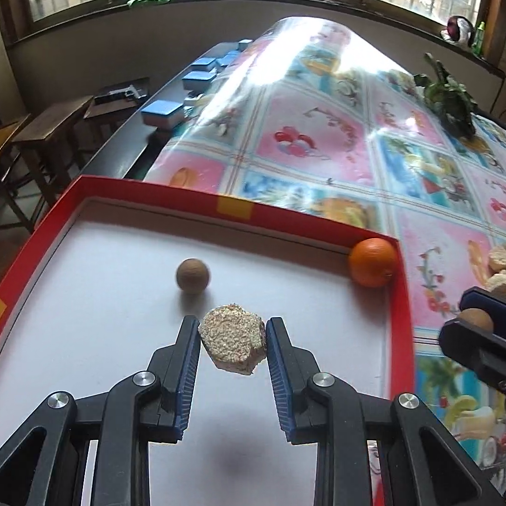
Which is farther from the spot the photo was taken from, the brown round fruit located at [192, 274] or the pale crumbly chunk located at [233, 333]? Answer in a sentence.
In this photo, of the brown round fruit located at [192, 274] and the pale crumbly chunk located at [233, 333], the more distant one is the brown round fruit.
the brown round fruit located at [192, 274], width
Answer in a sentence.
The true width of the brown round fruit located at [192, 274] is 2.0 centimeters.
